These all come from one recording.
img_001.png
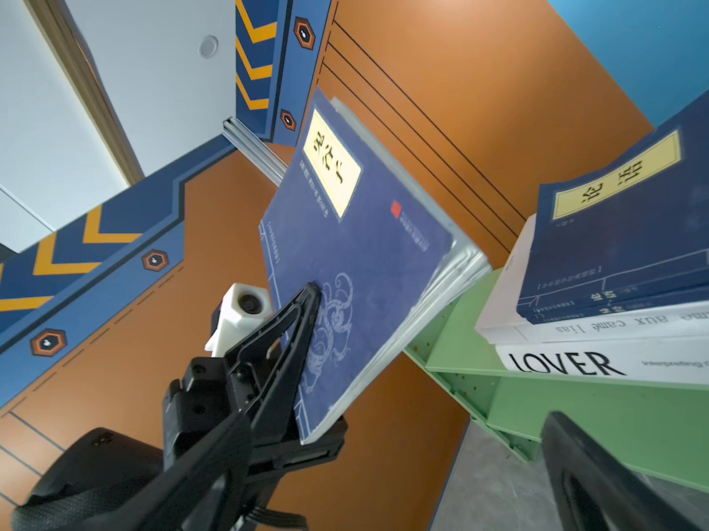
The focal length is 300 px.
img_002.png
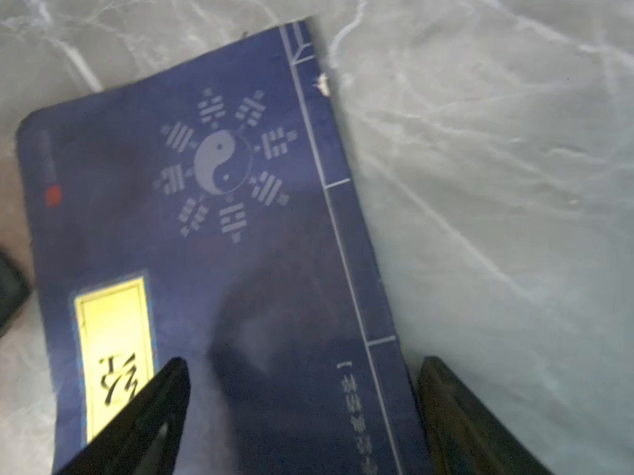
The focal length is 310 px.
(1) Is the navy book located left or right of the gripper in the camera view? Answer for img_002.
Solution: left
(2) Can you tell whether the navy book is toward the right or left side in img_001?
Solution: right
